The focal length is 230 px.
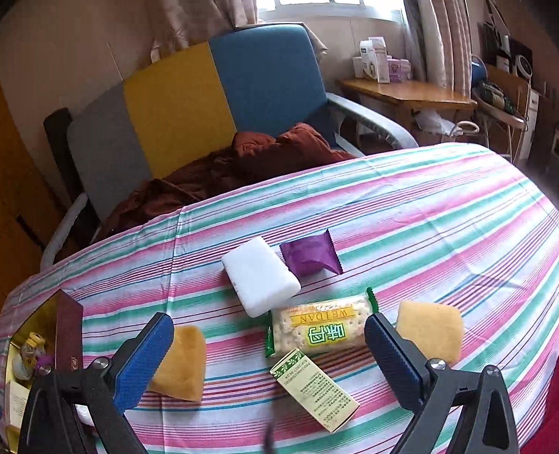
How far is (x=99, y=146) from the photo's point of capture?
28.40 inches

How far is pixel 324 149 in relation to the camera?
16.83 inches

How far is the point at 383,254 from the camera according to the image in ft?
0.839

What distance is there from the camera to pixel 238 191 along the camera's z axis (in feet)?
1.338

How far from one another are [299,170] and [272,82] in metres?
0.530

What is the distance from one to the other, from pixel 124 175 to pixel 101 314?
29.61 inches

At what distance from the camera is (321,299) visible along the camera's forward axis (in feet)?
0.761

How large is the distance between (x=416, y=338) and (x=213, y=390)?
0.187 metres

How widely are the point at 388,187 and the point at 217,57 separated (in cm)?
76.9

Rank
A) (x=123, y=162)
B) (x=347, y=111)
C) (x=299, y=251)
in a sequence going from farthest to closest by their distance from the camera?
(x=123, y=162)
(x=347, y=111)
(x=299, y=251)

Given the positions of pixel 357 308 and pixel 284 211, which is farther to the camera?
pixel 284 211

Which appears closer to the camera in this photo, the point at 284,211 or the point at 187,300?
the point at 187,300

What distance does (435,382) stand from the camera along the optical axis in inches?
2.04

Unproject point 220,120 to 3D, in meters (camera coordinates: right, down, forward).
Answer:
(-0.214, -0.398, 0.780)

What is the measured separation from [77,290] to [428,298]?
0.552 meters

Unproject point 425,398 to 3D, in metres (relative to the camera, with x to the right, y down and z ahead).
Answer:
(0.049, 0.054, 0.049)

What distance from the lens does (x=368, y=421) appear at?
130mm

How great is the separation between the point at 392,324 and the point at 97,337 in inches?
14.89

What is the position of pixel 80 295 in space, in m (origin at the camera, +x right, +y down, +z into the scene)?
(-0.362, 0.117, 0.292)

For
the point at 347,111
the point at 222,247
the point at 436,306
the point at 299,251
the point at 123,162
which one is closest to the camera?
the point at 436,306

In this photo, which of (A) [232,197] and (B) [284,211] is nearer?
(B) [284,211]

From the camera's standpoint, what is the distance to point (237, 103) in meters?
0.760

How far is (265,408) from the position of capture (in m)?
0.155
